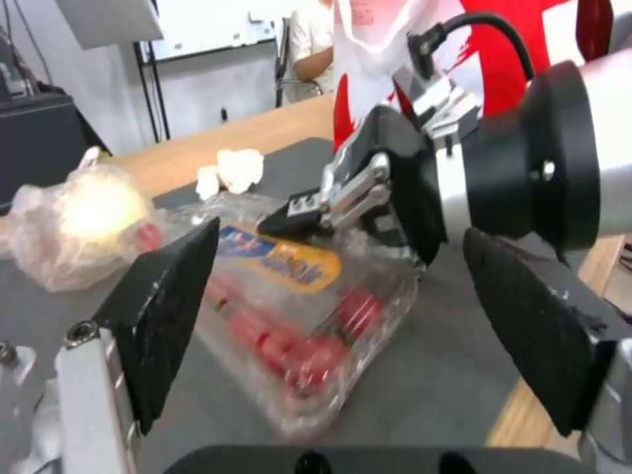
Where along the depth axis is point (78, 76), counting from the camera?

I'd say 2.14 meters.

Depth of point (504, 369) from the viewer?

I'd estimate 0.16 meters.

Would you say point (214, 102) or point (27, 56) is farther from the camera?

Probably point (214, 102).

